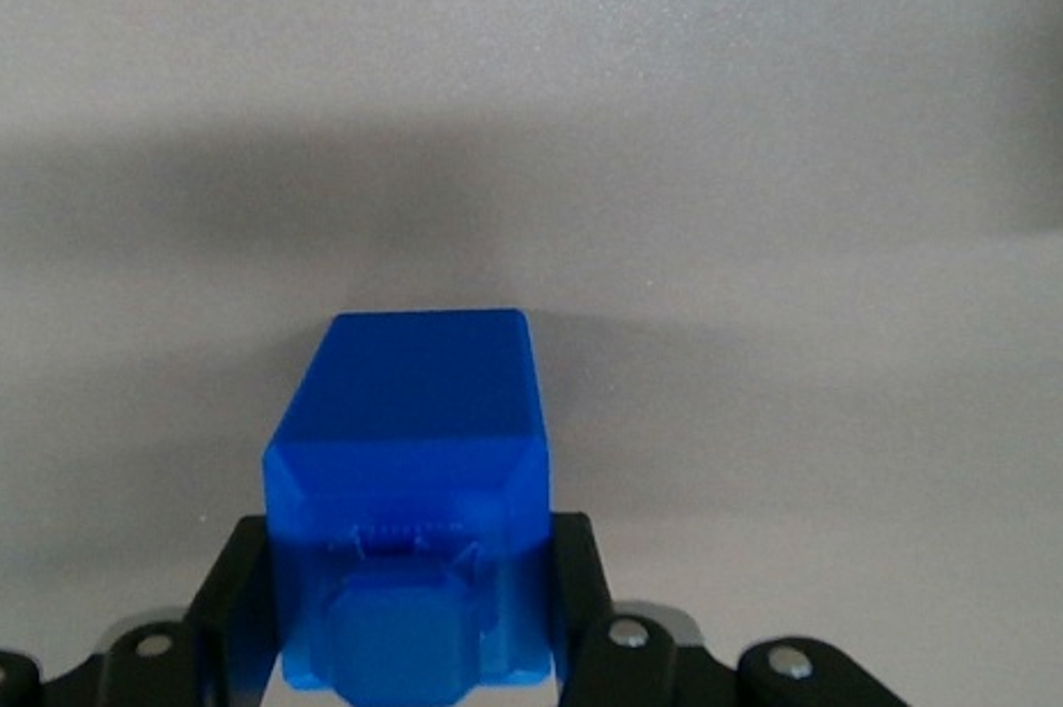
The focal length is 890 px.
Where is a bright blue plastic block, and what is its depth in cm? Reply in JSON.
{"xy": [412, 483], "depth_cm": 14.1}
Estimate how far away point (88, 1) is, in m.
0.187
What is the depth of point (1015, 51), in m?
0.190
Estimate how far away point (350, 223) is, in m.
0.198
